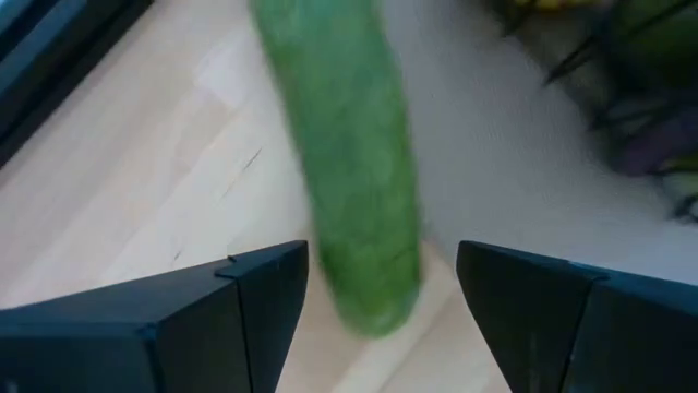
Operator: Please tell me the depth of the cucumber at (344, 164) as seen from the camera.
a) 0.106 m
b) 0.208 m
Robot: a
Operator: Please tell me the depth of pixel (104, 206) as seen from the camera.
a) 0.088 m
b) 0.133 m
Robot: b
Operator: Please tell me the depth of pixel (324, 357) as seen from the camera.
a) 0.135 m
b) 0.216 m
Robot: a
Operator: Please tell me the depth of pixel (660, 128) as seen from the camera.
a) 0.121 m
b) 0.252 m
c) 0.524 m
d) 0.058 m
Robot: a
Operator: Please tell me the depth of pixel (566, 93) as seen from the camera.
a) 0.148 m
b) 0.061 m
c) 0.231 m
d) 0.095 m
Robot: a
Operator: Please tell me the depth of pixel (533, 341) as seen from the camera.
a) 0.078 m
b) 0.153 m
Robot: a
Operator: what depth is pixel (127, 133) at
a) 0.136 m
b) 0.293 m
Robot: a
